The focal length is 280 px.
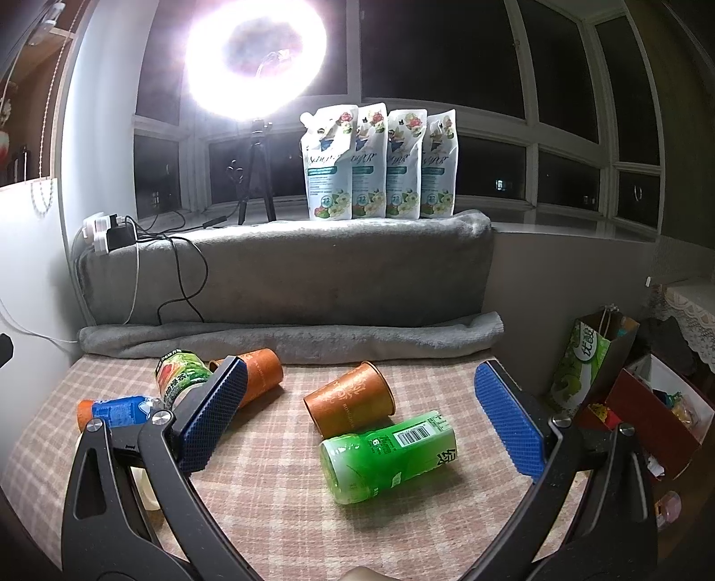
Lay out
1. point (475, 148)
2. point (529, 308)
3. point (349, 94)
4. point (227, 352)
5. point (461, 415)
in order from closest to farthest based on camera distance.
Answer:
point (461, 415) < point (227, 352) < point (529, 308) < point (349, 94) < point (475, 148)

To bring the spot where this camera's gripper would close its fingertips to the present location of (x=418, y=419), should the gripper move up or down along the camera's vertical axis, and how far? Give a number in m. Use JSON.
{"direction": "down", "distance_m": 0.088}

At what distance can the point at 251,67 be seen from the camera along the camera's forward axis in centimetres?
36.6

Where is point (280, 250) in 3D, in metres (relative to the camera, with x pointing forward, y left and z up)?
(0.378, 0.110, 0.044)

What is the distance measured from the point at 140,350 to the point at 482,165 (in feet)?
4.46

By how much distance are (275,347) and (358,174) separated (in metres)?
0.32

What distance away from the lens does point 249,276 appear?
38.6cm

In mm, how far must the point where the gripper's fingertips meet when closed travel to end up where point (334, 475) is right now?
121

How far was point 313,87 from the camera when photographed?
2.925ft

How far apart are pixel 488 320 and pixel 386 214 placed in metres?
0.26

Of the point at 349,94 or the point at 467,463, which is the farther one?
the point at 349,94

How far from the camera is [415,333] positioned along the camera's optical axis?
38.2cm

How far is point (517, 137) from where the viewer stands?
39.43 inches

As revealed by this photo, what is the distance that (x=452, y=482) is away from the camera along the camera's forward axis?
0.20 meters

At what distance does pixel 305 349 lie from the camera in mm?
381

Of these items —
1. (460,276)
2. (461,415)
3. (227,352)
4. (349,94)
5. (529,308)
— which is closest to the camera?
(461,415)

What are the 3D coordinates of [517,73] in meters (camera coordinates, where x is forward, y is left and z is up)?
(0.904, -0.792, 1.043)

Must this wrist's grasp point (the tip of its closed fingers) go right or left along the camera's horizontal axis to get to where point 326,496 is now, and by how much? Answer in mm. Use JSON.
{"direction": "left", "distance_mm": 31}

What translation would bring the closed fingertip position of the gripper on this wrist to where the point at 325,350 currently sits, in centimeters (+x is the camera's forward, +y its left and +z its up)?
(25.3, 4.9, -6.1)

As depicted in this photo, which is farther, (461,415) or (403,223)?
(403,223)

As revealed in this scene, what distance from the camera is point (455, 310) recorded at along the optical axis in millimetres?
433

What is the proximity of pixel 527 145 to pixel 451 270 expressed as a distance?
43.97 inches

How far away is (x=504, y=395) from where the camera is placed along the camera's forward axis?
8.1cm

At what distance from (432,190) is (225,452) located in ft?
1.71

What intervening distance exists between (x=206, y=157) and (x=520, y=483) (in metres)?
1.35

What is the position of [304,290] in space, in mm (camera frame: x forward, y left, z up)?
(399, 80, -12)

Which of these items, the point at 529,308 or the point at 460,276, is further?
the point at 529,308
